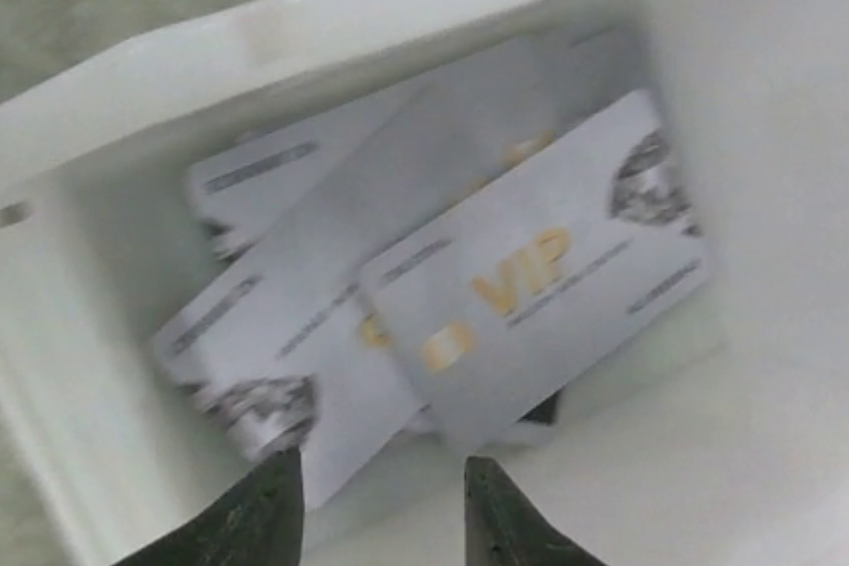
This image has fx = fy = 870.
gripper advance to level with the box at [828, 451] = 1.9 cm
the box at [828, 451] offset from gripper (L/R) = 9.1 cm to the right
